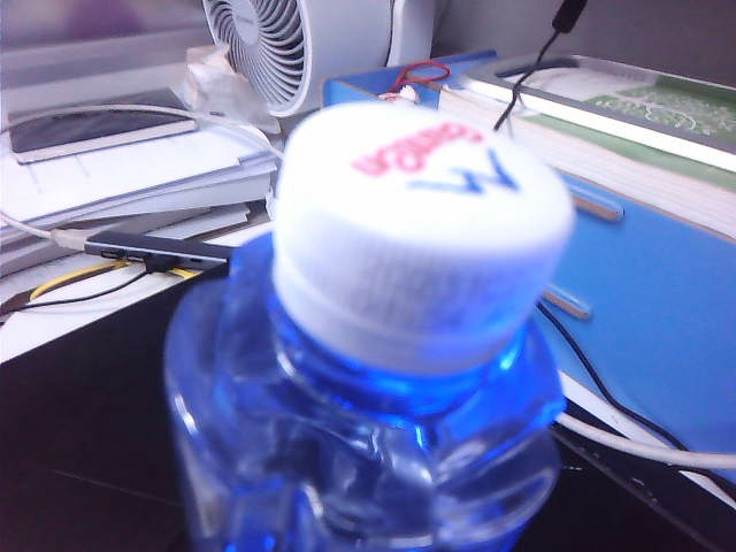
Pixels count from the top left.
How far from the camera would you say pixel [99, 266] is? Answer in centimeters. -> 40.6 cm
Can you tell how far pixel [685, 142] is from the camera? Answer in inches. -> 10.6 in
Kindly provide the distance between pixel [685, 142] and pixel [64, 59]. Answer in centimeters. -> 62.0 cm
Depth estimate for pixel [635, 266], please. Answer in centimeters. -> 25.3 cm
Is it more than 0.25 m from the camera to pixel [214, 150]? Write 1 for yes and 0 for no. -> 1
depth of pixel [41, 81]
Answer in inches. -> 22.8 in
